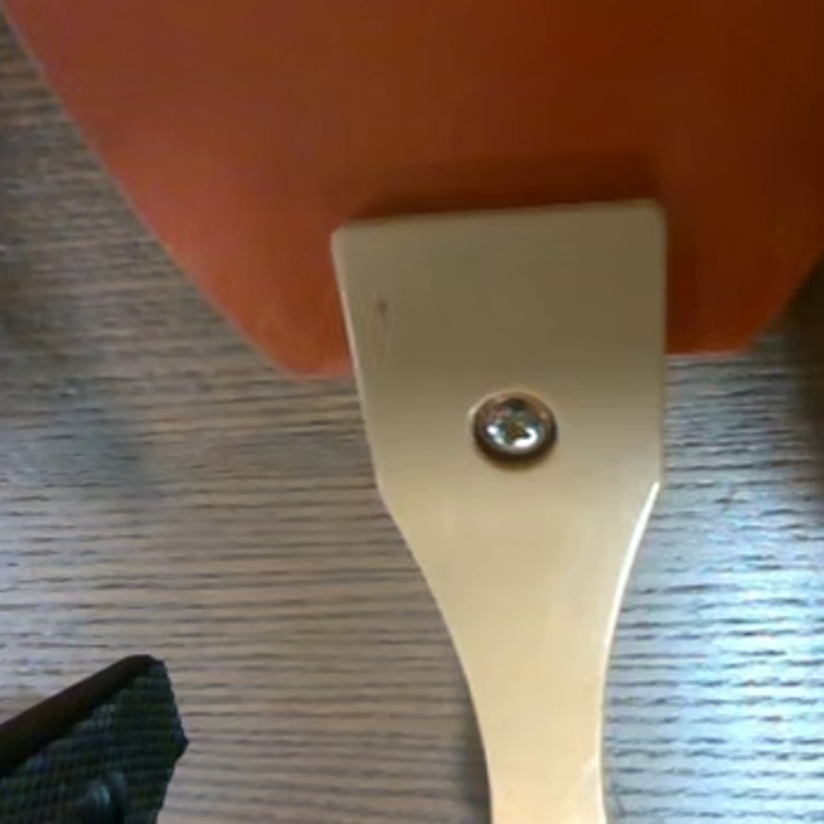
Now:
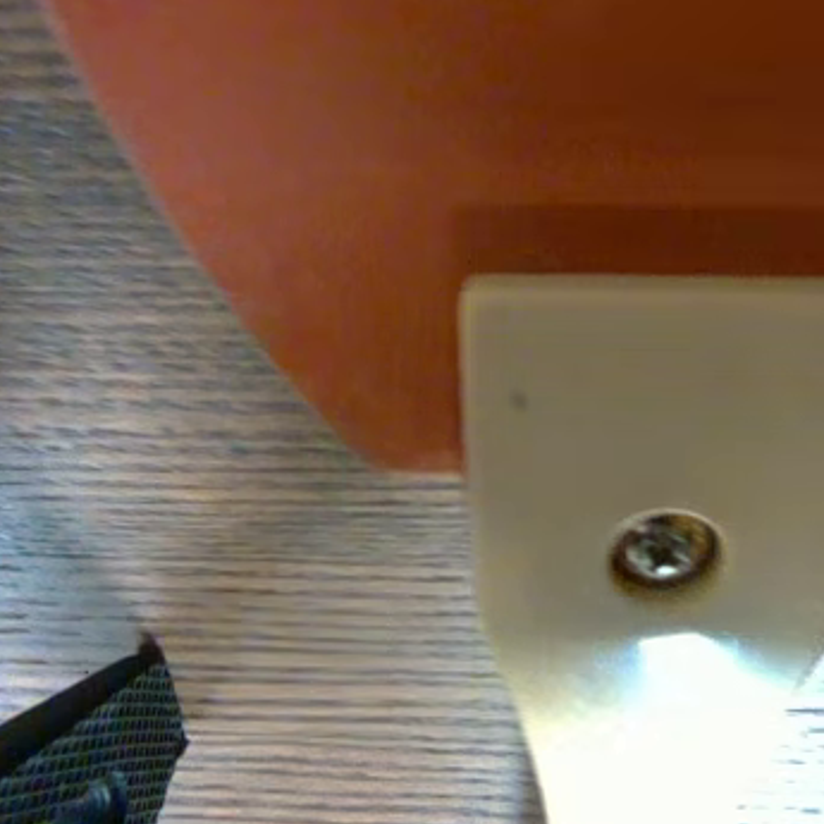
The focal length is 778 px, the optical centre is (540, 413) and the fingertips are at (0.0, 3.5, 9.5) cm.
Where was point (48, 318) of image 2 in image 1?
[54, 290]
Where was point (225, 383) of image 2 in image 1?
[189, 332]
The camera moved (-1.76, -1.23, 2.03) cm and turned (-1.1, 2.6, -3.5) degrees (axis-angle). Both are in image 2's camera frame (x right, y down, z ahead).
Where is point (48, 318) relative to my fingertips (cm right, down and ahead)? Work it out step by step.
In image 1: (54, 290)
Lens distortion: small
With the camera's turn undone = (54, 290) rotated by (1.1, -2.6, 3.5) degrees = (11, 239)
Parallax in y = 239 - 318 = -79 px
Pixels from centre = 239 - 413 = -174 px
Depth = (focal length · move down - pixels from centre · move ahead) / parallax = (778 · (-1.23) - (-174) · 2.03) / (-79) = (-956.94 - (-353.22)) / (-79) = -603.72 / (-79) = 7.6 cm
Right of the camera = (x - centre x) · depth / focal length = (48 - 540) · 7.6 / 778 = -4.8 cm
Down from the camera = (y - centre y) · depth / focal length = (318 - 413) · 7.6 / 778 = -0.9 cm
From the fingertips = (right, down, depth) - fingertips = (-4.8, -0.9, 7.6) - (0.0, 3.5, 9.5) = (-4.8, -4.4, -1.9) cm
If I closed now, would that point be between the fingertips? no
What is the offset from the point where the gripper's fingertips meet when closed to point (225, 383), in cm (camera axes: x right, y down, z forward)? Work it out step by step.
In image 1: (189, 332)
Lens distortion: small
With the camera's turn undone = (189, 332) rotated by (1.1, -2.6, 3.5) degrees = (151, 292)
Parallax in y = 292 - 383 = -91 px
Pixels from centre = 292 - 413 = -121 px
Depth = (focal length · move down - pixels from centre · move ahead) / parallax = (778 · (-1.23) - (-121) · 2.03) / (-91) = (-956.94 - (-245.63)) / (-91) = -711.31 / (-91) = 7.8 cm
Right of the camera = (x - centre x) · depth / focal length = (225 - 540) · 7.8 / 778 = -3.2 cm
Down from the camera = (y - centre y) · depth / focal length = (383 - 413) · 7.8 / 778 = -0.3 cm
From the fingertips = (right, down, depth) - fingertips = (-3.2, -0.3, 7.8) - (0.0, 3.5, 9.5) = (-3.2, -3.8, -1.7) cm
If I closed now, would that point be between the fingertips? no
